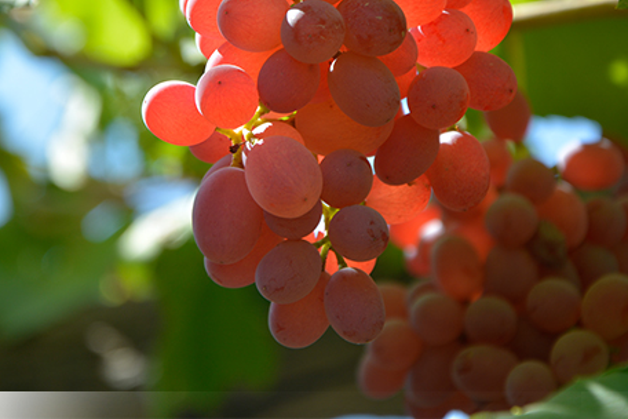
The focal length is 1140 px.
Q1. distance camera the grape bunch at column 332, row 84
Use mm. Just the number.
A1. 263

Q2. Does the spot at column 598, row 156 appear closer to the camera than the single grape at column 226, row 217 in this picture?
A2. no

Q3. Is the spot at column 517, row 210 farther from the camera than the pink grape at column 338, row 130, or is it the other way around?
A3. spot at column 517, row 210

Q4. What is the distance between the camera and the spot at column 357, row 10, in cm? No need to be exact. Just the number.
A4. 26

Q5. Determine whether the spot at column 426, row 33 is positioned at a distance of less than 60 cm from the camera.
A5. yes

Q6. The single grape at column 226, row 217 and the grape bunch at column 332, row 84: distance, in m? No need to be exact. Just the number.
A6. 0.04

